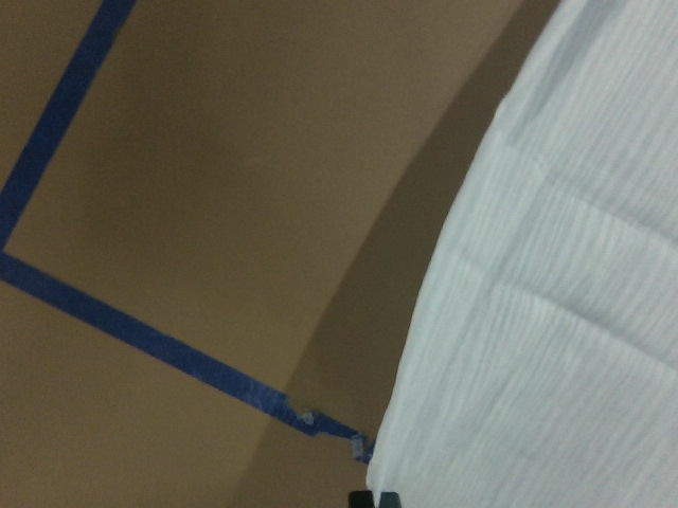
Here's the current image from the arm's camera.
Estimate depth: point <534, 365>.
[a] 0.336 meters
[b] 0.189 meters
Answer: b
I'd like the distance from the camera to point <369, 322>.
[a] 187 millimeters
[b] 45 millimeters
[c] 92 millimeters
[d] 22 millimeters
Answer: a
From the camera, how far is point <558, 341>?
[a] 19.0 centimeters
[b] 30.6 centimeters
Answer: a
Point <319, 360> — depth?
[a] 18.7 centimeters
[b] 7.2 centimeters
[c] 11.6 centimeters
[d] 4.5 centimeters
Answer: a
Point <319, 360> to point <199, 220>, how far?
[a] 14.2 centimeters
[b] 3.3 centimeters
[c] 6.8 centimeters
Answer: c
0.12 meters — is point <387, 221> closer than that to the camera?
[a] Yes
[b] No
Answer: b
